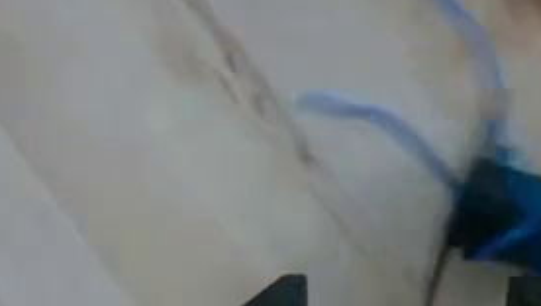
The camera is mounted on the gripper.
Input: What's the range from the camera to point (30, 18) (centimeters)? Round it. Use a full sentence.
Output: Seen from the camera, point (30, 18) lies at a depth of 27 cm.
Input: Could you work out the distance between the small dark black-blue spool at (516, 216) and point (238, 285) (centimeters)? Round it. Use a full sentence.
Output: The actual distance between the small dark black-blue spool at (516, 216) and point (238, 285) is close to 10 cm.
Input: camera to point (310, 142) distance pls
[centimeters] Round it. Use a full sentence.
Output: In camera coordinates, point (310, 142) has a depth of 23 cm.
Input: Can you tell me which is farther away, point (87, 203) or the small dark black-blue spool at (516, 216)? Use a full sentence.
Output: Seen from the camera, of point (87, 203) and the small dark black-blue spool at (516, 216) the further one is point (87, 203).
